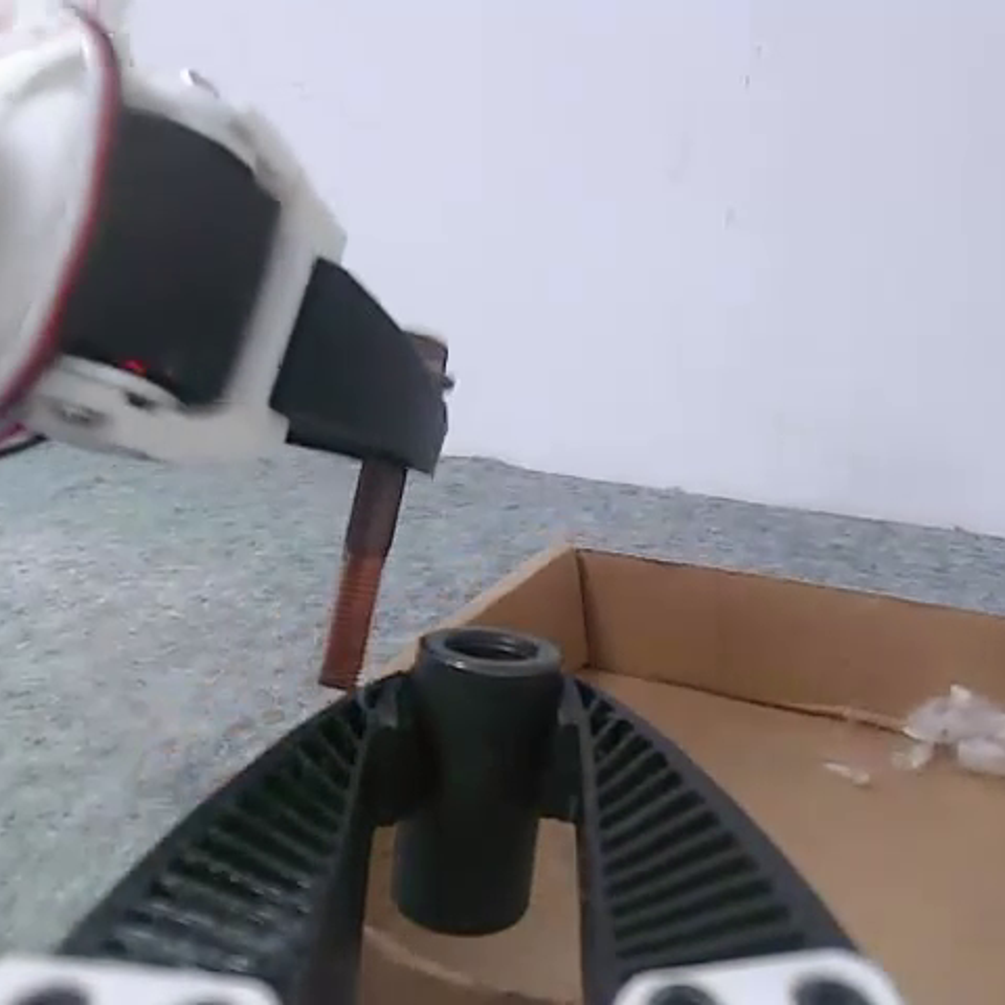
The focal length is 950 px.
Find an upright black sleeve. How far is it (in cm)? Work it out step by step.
Position in the image: (470, 786)
Edge pixels: (456, 935), (493, 627)
Size in pixels = √((493 - 456)² + (935 - 627)²) = 310 px
Actual size ≈ 3.7 cm
Depth = focal length · actual size / size in pixels = 950 · 3.7 / 310 = 11.3 cm
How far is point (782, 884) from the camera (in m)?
0.082
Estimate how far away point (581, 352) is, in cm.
43.3
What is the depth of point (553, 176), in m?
0.408
